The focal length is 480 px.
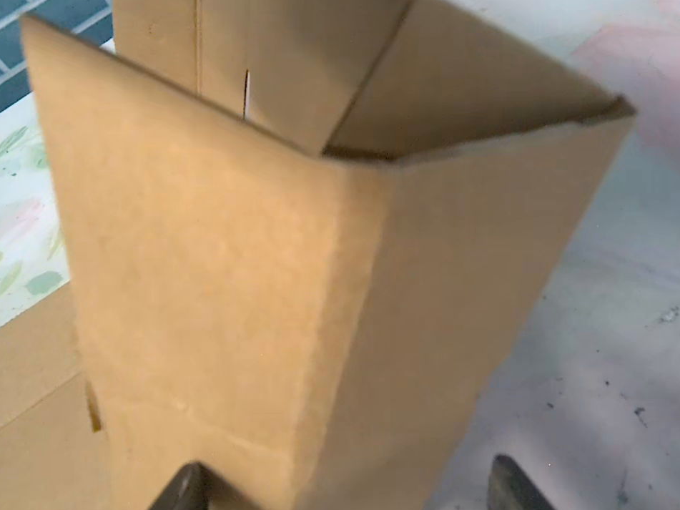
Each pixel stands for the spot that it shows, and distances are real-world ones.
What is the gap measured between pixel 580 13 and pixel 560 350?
201 mm

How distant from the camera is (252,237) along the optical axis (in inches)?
2.52

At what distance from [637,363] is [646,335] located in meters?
0.011

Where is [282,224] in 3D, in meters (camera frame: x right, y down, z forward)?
(-0.007, -0.004, 0.061)

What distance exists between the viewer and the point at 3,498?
0.230 m

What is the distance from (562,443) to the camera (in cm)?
17.1

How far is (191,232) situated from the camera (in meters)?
0.070

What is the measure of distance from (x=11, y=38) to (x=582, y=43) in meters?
0.533

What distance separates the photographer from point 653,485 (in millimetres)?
158

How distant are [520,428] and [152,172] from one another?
15.7 centimetres

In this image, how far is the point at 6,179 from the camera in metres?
0.391

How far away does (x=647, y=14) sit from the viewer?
0.261 meters

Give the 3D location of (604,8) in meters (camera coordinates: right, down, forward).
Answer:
(0.157, -0.137, 0.275)

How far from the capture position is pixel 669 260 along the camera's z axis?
0.627ft

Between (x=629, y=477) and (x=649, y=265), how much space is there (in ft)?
0.249

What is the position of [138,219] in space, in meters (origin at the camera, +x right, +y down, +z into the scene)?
(-0.031, -0.005, 0.075)

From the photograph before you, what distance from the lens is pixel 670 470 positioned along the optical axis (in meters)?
0.159
